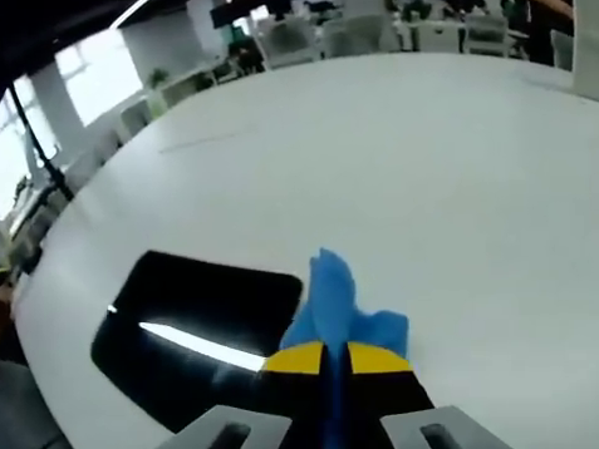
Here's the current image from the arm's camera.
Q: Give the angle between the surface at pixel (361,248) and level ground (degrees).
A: 0
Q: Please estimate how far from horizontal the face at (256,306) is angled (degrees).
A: 1
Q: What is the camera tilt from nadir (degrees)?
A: 48
